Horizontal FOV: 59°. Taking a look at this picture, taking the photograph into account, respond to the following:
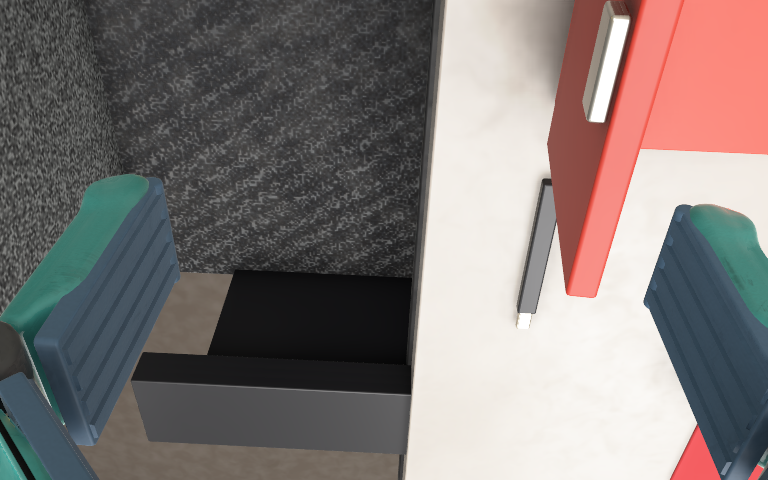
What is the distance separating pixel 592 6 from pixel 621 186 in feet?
0.317

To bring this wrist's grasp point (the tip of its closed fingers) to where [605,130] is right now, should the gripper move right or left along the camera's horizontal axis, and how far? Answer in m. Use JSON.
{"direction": "right", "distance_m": 0.079}

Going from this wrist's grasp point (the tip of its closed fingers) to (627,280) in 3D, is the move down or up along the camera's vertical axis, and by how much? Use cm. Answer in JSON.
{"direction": "down", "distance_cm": 3.4}

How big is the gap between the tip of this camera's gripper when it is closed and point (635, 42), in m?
0.146

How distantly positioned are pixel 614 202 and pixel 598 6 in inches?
3.58

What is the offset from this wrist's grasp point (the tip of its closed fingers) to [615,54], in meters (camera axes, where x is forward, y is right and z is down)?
(0.108, 0.077, -0.066)

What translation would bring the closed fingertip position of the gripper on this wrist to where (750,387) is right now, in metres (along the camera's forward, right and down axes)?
(-0.036, 0.048, 0.022)

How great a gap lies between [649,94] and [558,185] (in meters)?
0.114

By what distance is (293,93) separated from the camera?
69.9 centimetres

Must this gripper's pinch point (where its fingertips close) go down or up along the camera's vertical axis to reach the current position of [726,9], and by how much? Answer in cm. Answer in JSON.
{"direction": "up", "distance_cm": 12.3}

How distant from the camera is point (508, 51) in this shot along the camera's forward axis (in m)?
0.445

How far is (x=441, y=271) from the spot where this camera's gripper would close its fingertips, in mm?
429

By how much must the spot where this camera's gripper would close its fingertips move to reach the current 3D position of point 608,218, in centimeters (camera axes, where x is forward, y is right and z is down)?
(14.5, 8.7, -0.9)

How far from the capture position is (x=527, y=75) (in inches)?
17.91

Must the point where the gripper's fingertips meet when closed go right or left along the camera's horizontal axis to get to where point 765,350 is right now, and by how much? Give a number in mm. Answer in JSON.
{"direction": "right", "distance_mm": 49}

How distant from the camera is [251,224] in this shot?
0.803m

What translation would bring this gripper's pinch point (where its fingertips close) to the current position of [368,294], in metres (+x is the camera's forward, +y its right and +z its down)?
(0.682, -0.025, 0.066)

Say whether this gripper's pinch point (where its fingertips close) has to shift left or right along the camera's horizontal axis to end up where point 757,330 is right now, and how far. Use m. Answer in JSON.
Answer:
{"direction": "right", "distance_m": 0.049}

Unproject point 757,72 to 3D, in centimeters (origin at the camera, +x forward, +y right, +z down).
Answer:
(38.5, 21.1, -9.5)

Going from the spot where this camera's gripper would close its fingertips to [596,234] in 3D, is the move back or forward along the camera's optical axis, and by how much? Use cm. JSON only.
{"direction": "forward", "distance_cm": 15.1}
